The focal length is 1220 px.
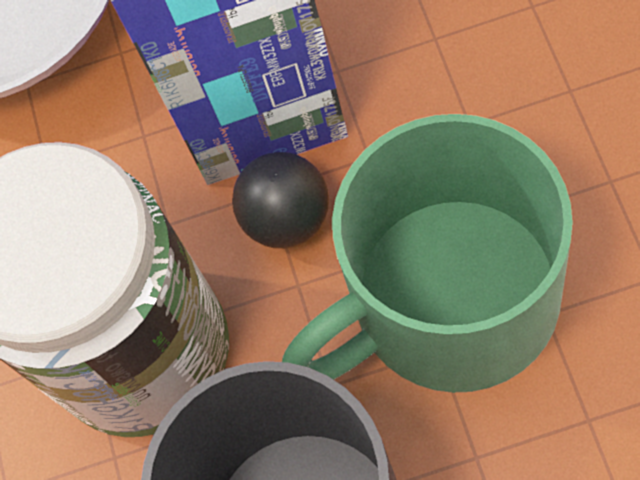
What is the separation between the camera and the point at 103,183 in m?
0.394

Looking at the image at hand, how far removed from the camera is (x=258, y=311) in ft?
1.658

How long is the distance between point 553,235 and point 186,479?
0.536 feet

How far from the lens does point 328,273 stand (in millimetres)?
507

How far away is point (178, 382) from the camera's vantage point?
17.80 inches

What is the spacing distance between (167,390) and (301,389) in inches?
2.56

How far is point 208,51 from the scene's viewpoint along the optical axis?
1.440 ft

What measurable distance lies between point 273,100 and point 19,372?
0.485ft

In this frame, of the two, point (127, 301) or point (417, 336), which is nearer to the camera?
point (127, 301)

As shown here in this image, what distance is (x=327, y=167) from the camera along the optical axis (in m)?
0.526

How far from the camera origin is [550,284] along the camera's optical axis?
41.3cm

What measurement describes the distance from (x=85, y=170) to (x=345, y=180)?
0.310 feet

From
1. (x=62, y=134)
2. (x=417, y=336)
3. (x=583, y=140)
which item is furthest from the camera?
(x=62, y=134)

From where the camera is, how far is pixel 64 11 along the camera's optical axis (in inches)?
22.42

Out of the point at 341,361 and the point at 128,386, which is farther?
the point at 341,361

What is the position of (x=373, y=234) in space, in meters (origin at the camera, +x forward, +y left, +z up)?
(0.495, -0.022, 0.002)

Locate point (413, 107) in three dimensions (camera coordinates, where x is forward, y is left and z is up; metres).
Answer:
(0.531, -0.041, 0.058)
